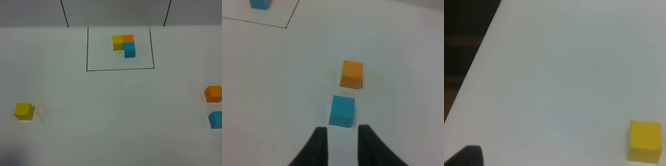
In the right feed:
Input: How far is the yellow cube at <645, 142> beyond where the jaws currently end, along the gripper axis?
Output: 6.0 in
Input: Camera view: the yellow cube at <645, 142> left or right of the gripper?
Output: right
